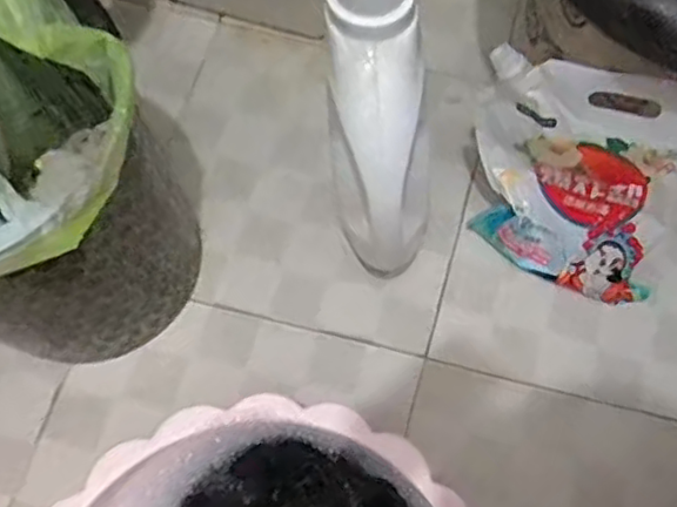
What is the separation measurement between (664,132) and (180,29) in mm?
507

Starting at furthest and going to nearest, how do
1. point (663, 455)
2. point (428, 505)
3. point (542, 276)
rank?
point (542, 276), point (663, 455), point (428, 505)

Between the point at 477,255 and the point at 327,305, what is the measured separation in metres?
0.146

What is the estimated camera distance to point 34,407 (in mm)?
679

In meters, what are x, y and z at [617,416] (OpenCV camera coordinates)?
(0.247, 0.145, 0.623)

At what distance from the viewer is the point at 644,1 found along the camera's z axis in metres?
0.460

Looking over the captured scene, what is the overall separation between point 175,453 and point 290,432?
8.3cm

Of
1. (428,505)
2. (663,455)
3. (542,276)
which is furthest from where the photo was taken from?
(542,276)

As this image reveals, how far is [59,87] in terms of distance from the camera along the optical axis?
65.0 centimetres

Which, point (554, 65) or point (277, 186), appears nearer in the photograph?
point (554, 65)

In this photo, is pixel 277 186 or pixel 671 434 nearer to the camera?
pixel 671 434

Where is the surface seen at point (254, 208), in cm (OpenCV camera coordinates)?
(-7.6, -4.1, 71.6)

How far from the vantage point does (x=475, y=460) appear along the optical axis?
61.5 centimetres

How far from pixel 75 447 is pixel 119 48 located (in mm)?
343

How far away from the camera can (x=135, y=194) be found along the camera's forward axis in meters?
0.533

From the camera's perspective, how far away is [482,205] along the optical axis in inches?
28.44

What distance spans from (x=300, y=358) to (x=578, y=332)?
0.834 feet

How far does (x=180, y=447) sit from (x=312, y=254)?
0.751 ft

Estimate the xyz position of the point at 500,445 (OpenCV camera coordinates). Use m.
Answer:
(0.139, 0.165, 0.615)

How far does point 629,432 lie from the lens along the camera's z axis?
61.6 centimetres

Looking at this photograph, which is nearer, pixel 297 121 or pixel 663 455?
pixel 663 455

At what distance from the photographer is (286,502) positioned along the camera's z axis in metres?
0.523

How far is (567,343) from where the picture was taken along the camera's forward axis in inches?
25.50
